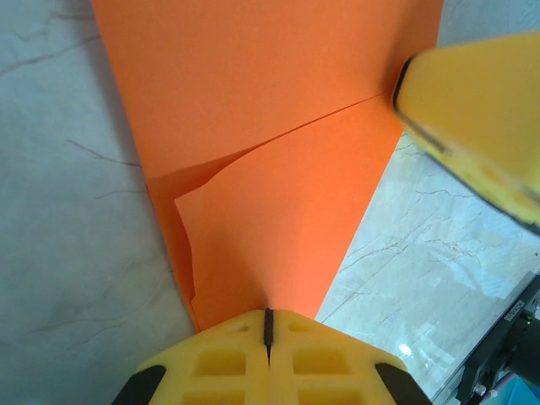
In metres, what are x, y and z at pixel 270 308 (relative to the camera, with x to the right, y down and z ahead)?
(0.001, 0.029, 0.092)

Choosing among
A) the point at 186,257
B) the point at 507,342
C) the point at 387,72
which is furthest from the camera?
the point at 507,342

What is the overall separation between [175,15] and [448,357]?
28.6 cm

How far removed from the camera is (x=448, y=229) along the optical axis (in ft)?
0.54

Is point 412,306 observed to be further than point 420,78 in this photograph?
Yes

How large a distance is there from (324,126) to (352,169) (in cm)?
1.9

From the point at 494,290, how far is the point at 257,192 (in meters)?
0.29

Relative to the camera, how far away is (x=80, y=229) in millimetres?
56

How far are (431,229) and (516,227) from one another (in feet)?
0.53

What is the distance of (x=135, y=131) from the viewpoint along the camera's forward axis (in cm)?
5.6

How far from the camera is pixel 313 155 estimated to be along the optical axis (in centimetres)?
8.4

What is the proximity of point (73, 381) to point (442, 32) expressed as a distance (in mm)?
136

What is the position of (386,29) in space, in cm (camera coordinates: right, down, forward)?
(3.2, -4.6, 8.6)

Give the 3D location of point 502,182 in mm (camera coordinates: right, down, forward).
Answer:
(57, -5, 79)

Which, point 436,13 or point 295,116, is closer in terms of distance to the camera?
point 295,116

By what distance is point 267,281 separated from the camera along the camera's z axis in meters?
0.09

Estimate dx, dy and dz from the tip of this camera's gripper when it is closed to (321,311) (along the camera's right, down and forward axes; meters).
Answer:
(0.018, 0.002, 0.019)

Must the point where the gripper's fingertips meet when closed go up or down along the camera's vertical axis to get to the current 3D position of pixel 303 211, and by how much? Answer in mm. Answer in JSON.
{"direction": "up", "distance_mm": 33}

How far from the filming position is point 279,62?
69mm

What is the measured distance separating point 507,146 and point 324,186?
0.04m

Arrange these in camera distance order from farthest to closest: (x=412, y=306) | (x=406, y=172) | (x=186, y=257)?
(x=412, y=306) → (x=406, y=172) → (x=186, y=257)

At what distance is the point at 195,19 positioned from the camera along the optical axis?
0.06 m

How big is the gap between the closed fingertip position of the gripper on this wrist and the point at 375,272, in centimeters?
5.6

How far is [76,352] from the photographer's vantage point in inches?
2.43

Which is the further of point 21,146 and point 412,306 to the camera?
point 412,306

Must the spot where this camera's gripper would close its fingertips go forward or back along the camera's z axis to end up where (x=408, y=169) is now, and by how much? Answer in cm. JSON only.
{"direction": "forward", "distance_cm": 2.7}

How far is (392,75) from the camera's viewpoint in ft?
0.31
